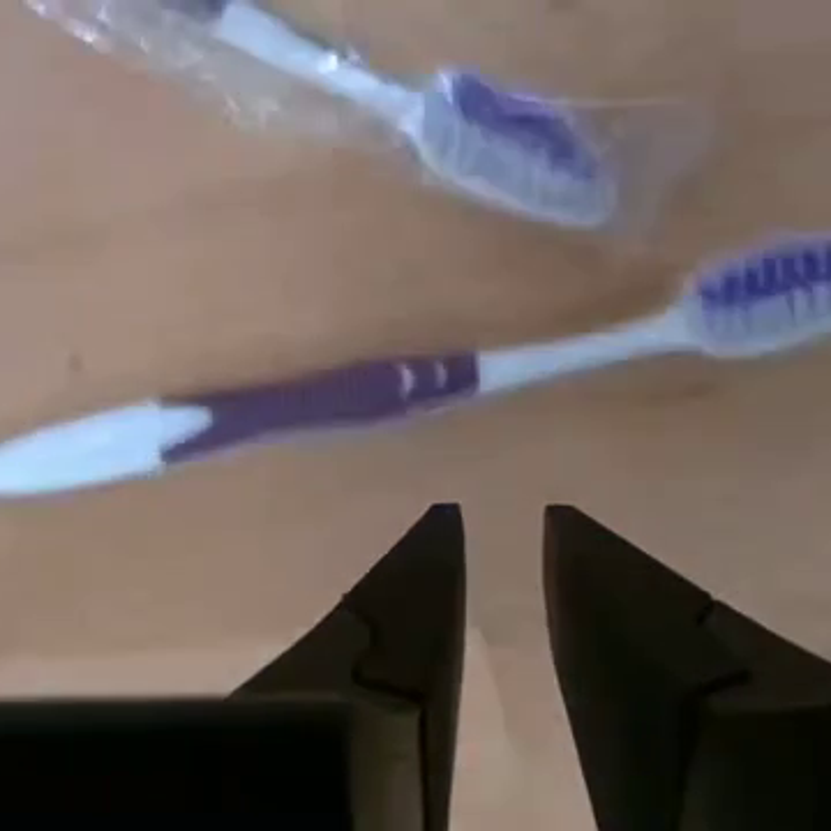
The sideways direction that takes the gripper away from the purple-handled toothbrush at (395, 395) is right.
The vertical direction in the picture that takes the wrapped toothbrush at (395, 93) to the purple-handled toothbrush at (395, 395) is down.
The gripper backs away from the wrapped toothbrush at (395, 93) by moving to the right.
